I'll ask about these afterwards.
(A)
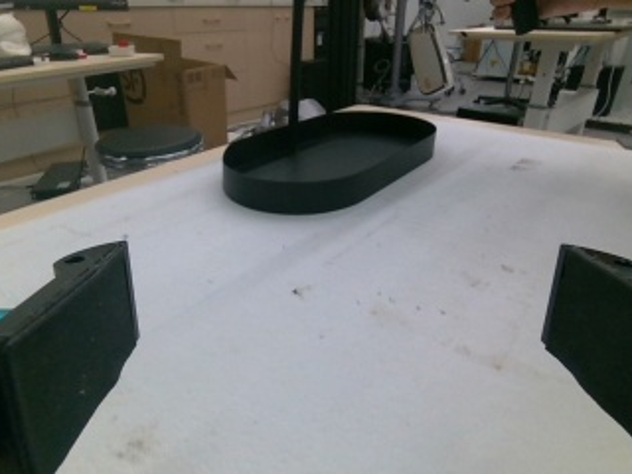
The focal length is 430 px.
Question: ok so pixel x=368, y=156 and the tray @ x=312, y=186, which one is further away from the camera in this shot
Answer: pixel x=368, y=156

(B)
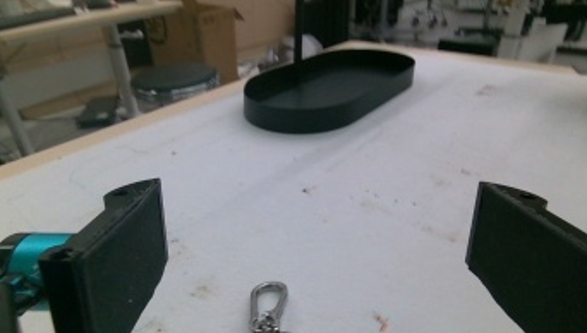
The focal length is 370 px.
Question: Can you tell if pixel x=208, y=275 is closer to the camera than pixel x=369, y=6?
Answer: yes

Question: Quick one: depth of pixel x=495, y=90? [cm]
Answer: 52.4cm

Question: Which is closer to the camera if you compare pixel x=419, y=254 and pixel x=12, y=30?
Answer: pixel x=419, y=254

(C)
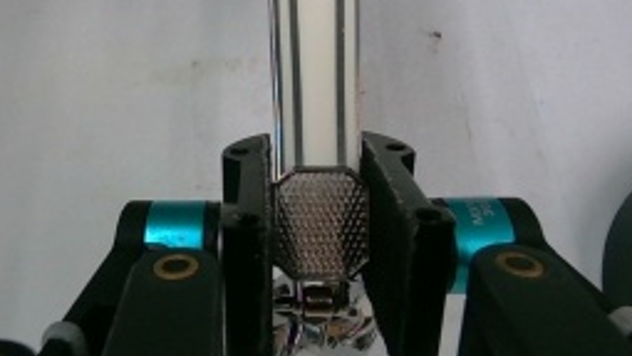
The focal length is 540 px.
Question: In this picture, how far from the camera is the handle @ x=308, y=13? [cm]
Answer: 8.9cm

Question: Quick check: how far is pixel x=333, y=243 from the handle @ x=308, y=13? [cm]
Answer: 3.9cm

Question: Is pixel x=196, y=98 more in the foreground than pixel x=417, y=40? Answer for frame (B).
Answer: yes

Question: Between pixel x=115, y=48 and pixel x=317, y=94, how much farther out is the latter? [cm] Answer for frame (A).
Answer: 139.3cm

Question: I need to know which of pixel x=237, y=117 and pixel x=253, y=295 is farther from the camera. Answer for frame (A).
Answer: pixel x=237, y=117

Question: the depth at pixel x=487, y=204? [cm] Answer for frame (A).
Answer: 39.5cm

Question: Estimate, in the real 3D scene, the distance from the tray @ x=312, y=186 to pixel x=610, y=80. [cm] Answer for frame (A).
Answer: 373.5cm

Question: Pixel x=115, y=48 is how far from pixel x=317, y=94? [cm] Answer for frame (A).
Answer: 159.7cm

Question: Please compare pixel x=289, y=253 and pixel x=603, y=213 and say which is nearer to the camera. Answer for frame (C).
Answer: pixel x=289, y=253

